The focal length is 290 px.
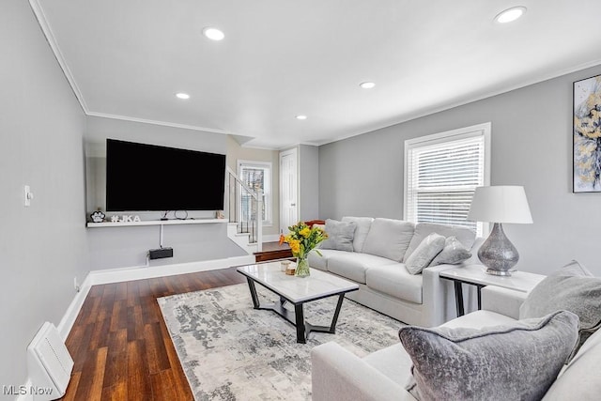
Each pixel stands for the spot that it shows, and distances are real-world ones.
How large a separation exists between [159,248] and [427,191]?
422 cm

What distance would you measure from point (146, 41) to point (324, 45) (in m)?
1.45

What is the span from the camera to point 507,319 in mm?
1808

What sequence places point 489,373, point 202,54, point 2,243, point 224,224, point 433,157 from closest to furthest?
point 489,373
point 2,243
point 202,54
point 433,157
point 224,224

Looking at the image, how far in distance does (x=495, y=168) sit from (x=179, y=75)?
368cm

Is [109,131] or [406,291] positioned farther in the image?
[109,131]

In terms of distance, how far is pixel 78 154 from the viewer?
11.5ft

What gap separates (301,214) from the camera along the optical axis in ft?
21.0

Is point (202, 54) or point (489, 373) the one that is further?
point (202, 54)

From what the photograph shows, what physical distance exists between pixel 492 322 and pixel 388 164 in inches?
132

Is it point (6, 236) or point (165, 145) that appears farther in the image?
point (165, 145)

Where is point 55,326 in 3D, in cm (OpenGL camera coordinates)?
(-202, -104, -241)

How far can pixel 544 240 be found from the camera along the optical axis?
301cm

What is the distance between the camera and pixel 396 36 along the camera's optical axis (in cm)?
226

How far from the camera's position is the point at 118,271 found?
4.37 meters

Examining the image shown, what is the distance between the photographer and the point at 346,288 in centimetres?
256

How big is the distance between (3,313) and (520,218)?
3412mm

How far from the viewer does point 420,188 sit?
4340 mm

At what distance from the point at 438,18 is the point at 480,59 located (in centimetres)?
89

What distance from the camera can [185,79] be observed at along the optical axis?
3064 mm

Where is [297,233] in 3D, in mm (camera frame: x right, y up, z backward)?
(-33, -327, -2898)

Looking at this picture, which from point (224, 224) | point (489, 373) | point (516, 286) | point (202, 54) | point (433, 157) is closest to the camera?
point (489, 373)

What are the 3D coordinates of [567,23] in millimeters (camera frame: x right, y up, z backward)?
(1922, 1270, -2094)
